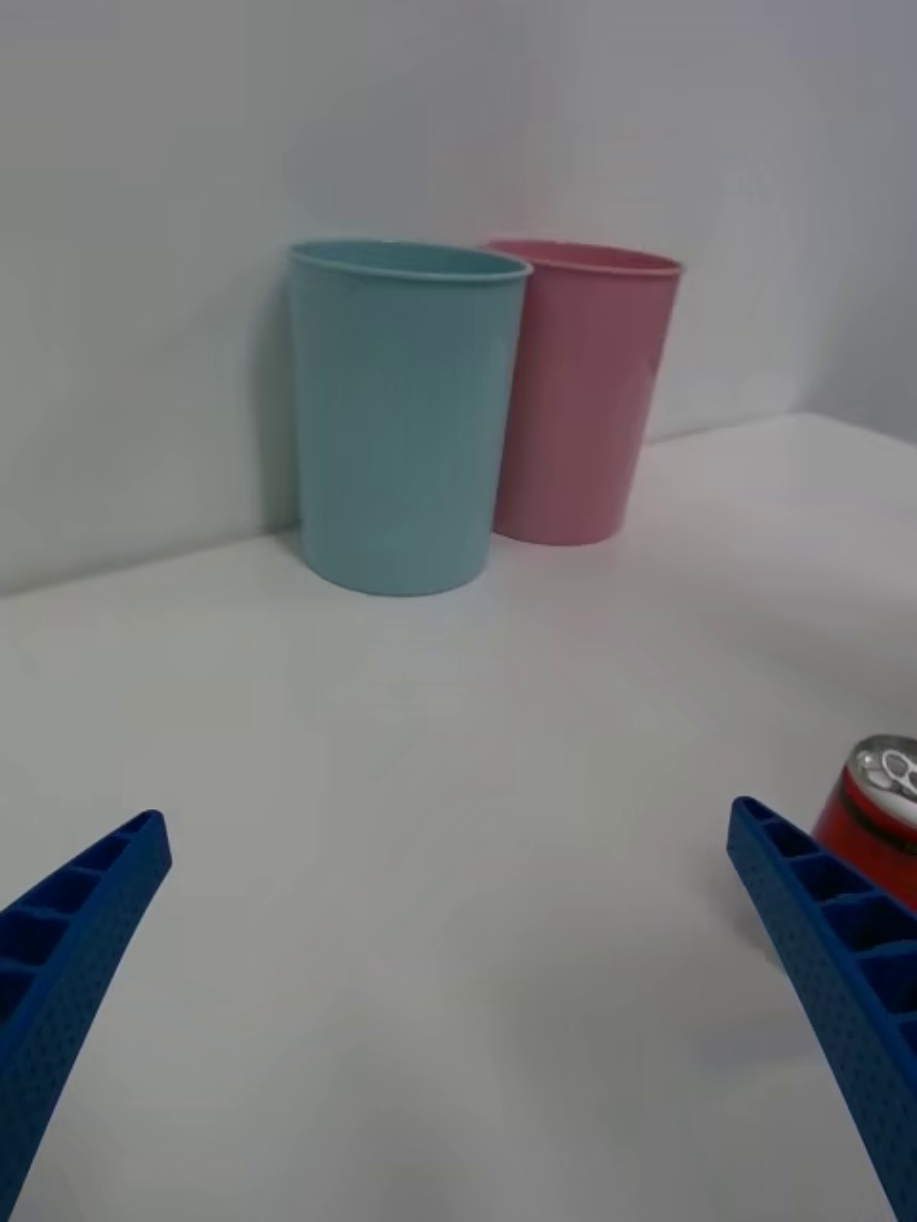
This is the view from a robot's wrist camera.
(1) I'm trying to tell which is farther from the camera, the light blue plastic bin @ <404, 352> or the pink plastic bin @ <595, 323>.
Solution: the pink plastic bin
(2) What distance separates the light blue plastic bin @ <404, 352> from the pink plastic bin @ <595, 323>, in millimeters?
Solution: 168 mm
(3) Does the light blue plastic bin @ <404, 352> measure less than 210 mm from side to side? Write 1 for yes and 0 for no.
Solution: 1
